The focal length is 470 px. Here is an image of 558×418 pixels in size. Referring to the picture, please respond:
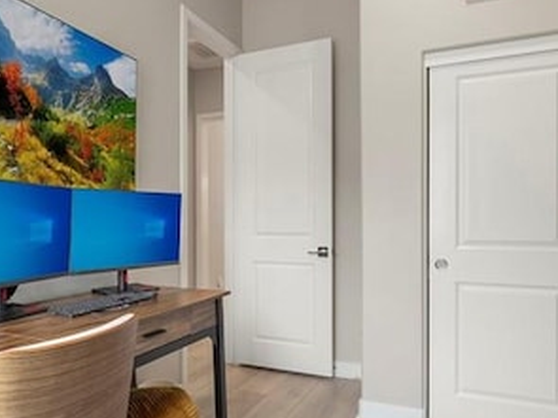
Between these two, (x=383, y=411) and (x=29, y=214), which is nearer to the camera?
(x=29, y=214)

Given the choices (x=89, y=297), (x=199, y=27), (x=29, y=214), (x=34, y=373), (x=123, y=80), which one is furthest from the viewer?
(x=199, y=27)

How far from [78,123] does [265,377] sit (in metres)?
2.26

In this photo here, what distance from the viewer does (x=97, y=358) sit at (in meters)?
1.05

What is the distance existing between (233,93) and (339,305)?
182cm

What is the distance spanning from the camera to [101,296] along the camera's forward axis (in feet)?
6.46

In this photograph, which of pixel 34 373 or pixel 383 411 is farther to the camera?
pixel 383 411

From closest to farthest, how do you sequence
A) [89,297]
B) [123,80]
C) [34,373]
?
[34,373], [89,297], [123,80]

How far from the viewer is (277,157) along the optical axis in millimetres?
3536

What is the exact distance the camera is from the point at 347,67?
348 centimetres

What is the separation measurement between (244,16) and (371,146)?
1796mm

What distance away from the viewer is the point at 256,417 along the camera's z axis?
2.69 meters

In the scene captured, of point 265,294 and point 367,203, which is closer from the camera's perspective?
point 367,203

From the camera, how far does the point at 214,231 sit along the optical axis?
16.9 feet

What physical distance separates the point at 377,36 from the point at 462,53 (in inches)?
18.3

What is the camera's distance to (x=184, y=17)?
302 centimetres

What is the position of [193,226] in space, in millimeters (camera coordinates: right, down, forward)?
(-903, 187, 4790)

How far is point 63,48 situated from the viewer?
6.56ft

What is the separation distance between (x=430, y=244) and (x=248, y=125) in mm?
1670

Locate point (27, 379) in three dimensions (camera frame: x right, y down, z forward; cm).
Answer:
(-52, 35, 91)

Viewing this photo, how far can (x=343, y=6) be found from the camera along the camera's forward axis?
352cm

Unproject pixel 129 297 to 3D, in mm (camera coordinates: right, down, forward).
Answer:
(-637, 379, 1908)

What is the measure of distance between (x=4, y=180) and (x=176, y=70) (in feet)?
5.12
